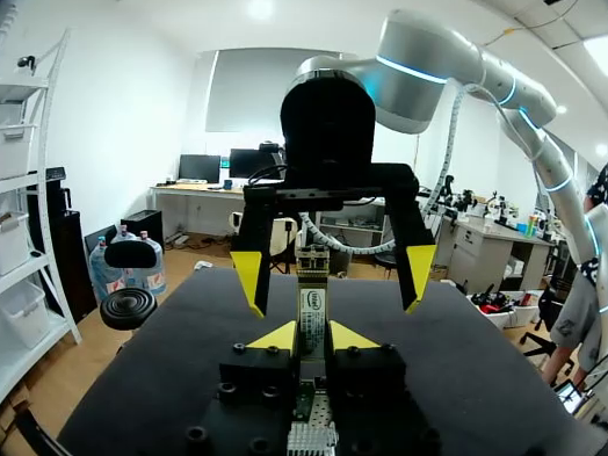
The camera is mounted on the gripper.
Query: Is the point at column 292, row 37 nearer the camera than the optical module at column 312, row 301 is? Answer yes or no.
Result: no
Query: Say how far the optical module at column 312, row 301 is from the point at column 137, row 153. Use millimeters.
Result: 2767 mm
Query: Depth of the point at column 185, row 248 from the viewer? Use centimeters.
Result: 263.8 cm
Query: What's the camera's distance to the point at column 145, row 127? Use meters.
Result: 2.089 m
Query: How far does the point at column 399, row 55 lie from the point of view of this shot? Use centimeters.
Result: 21.9 cm
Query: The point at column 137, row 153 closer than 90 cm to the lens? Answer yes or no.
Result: no
